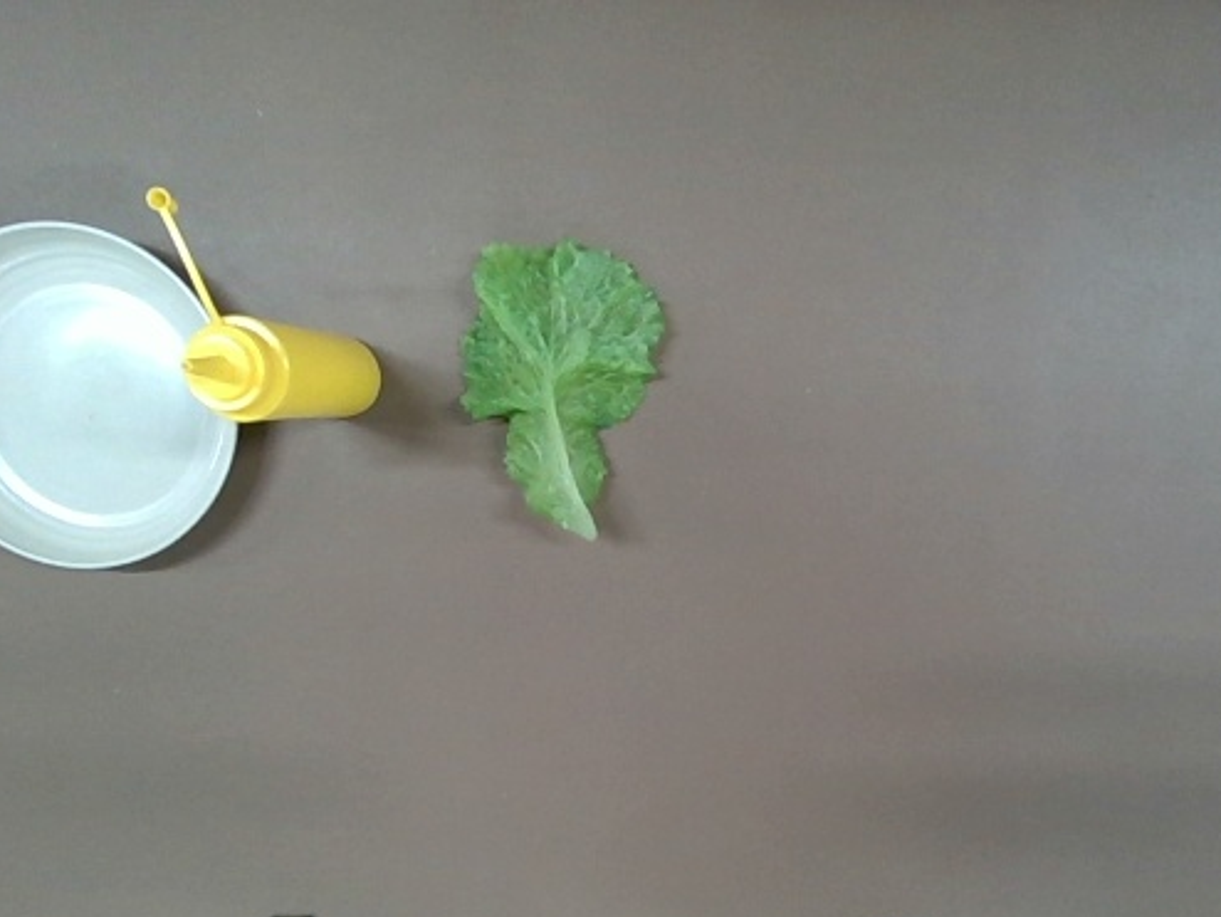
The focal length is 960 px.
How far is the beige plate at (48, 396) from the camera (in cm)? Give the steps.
Actual span: about 19.9 cm
Edge pixels: (13, 227), (109, 567)
Span in the image = sqrt((109 - 13)^2 + (567 - 227)^2) = 353 px
Depth = focal length * actual span / span in the image = 960 * 19.9 / 353 = 54.1 cm
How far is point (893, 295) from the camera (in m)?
0.557
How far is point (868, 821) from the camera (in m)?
0.614
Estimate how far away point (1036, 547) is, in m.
0.581
